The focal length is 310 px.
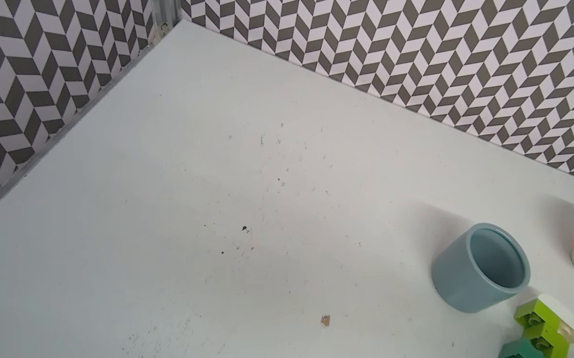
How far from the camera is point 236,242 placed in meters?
0.347

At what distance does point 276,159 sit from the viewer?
427 millimetres

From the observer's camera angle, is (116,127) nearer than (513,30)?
Yes

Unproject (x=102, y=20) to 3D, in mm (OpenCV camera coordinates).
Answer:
(-241, -196, 452)

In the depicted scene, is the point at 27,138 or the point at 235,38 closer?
the point at 27,138

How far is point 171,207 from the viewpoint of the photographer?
359 mm

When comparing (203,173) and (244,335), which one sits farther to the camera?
(203,173)

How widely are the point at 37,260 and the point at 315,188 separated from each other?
291 mm

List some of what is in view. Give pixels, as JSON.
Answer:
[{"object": "cup", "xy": [482, 270]}]

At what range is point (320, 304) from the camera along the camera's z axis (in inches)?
12.68

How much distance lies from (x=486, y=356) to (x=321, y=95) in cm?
41.4

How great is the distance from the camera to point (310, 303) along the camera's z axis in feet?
1.055

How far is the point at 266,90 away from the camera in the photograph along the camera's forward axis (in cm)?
51.1

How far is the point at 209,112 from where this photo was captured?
45.7 centimetres

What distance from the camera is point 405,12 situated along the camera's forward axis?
18.43 inches

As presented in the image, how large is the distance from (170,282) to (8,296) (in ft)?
0.413

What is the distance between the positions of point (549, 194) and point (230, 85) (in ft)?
1.848

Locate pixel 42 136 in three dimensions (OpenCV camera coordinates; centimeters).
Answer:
(-29.0, -4.5, 41.0)
